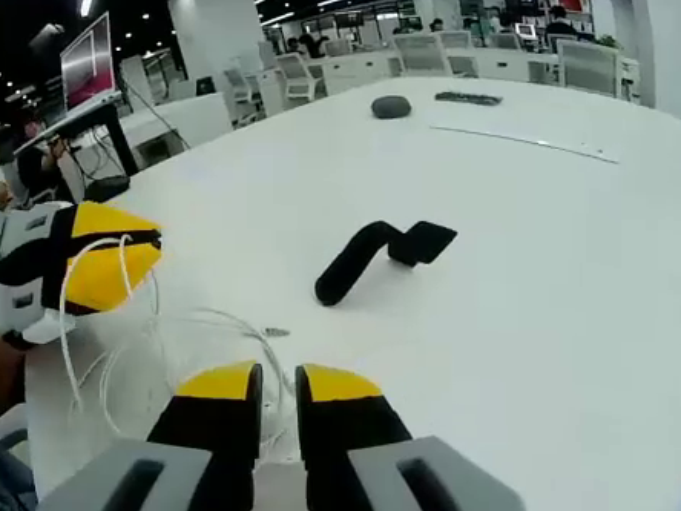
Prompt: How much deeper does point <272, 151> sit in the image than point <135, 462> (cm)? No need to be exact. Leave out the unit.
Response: 44

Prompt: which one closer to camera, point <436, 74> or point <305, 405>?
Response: point <305, 405>

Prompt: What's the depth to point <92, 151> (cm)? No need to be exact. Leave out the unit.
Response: 135

